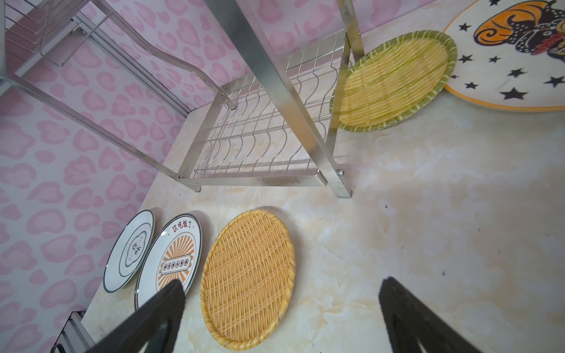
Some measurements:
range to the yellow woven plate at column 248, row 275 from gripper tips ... 23.5 centimetres.
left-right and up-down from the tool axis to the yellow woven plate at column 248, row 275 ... Left by 5.1 centimetres, down by 17.5 centimetres.
